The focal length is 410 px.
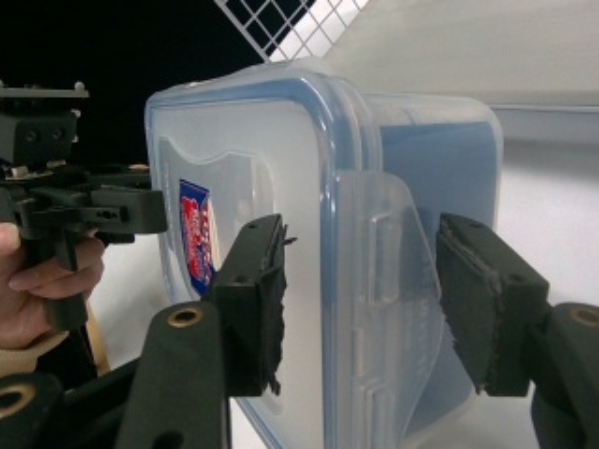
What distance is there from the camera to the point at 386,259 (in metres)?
0.085

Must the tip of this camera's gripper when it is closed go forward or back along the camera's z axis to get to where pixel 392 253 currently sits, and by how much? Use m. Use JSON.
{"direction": "back", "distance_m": 0.026}

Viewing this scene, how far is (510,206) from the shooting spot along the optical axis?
0.189 m

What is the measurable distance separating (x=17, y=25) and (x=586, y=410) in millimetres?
1235

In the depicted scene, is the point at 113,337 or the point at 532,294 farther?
the point at 113,337

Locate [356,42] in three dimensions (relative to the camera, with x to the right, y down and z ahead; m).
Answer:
(0.054, -0.171, 0.377)

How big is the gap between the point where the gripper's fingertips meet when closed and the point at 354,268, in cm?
2.8

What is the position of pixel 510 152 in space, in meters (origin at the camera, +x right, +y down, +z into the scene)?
(0.110, -0.038, 0.205)

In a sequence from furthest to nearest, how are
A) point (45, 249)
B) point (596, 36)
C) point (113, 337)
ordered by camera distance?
point (113, 337), point (45, 249), point (596, 36)

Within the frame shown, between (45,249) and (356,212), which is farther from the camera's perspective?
(45,249)

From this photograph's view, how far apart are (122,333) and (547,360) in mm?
372

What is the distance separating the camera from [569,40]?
207mm

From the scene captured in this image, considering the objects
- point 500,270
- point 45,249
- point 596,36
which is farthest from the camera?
point 45,249

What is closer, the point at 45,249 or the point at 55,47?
the point at 45,249

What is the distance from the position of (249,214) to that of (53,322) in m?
0.217

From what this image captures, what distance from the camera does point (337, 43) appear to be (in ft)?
1.314

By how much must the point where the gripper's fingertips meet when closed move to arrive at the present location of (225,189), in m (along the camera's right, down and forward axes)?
(-0.049, -0.022, 0.071)

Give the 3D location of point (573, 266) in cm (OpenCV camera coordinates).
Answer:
(11.1, 1.7, 15.6)

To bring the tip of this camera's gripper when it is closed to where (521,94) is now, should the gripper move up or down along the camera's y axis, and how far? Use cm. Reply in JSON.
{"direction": "up", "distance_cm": 7.7}

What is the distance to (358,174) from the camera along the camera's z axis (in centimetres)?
8.2

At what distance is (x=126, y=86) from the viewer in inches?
41.72

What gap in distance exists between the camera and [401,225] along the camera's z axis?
85 millimetres

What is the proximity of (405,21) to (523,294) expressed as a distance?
1.095ft

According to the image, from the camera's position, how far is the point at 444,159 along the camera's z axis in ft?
0.319

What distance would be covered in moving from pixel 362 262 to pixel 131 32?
43.61 inches

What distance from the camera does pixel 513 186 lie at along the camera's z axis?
19.3cm
